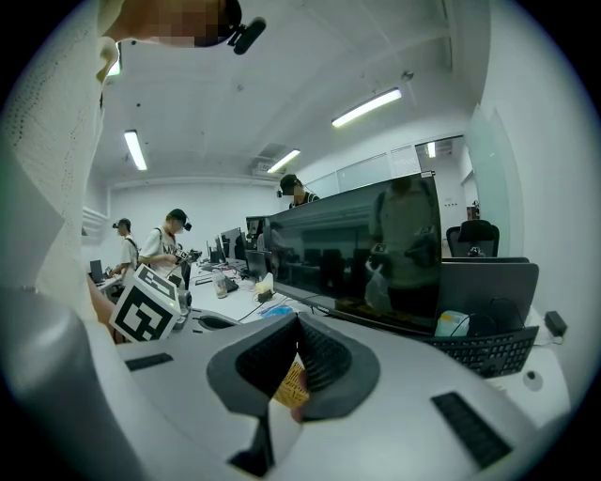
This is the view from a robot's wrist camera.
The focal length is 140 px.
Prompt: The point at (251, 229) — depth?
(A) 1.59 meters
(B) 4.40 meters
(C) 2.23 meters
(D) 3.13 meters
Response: (B)

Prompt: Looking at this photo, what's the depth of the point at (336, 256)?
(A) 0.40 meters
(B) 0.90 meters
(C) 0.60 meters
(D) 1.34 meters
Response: (A)

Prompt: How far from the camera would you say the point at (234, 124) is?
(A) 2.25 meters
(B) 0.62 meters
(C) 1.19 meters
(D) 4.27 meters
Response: (A)

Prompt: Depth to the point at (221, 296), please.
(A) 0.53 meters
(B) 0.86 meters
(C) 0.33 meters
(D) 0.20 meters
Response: (B)

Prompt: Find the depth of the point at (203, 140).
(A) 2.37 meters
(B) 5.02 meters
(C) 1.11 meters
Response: (A)

